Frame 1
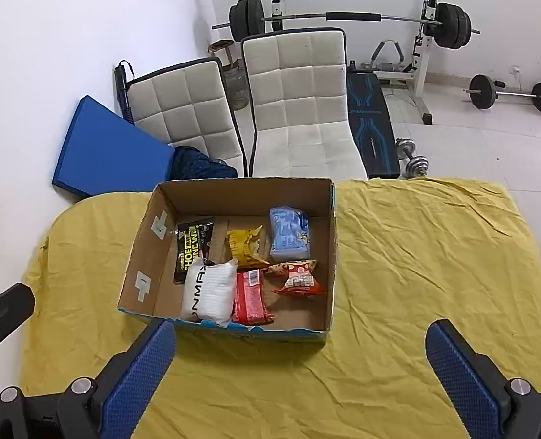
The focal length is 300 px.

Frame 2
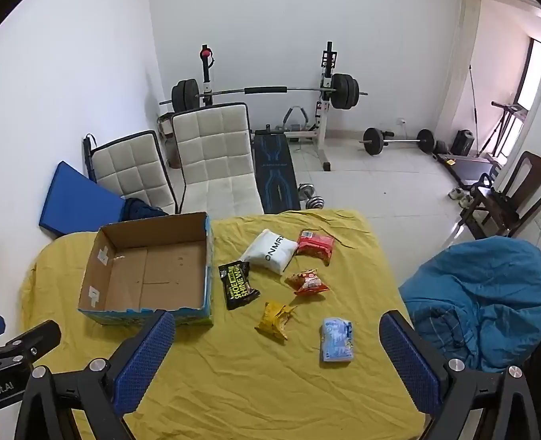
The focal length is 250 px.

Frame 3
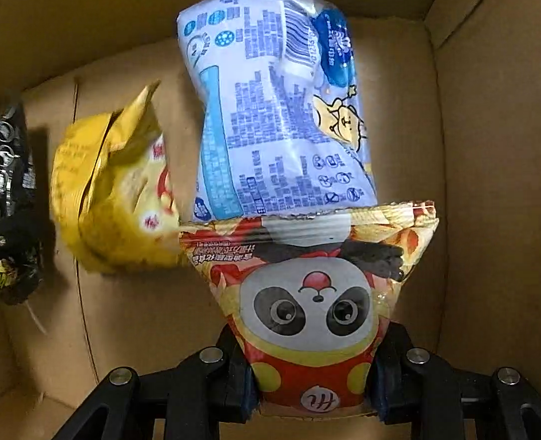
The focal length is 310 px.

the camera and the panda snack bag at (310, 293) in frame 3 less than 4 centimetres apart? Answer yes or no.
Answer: No.
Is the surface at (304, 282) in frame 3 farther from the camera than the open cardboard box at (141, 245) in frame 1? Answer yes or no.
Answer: No.
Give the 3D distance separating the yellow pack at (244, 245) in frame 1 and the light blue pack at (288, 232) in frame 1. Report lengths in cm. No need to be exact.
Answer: 8 centimetres.
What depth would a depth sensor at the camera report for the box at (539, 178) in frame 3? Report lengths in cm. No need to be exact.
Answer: 6 centimetres.
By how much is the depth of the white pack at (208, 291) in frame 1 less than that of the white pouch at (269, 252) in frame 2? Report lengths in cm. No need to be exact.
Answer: 14 centimetres.
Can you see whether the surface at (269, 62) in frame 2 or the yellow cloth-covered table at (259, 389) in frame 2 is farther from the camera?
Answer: The surface at (269, 62) in frame 2.
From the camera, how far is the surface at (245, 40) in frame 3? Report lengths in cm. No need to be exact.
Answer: 8 centimetres.
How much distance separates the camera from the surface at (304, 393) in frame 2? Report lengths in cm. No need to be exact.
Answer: 40 centimetres.
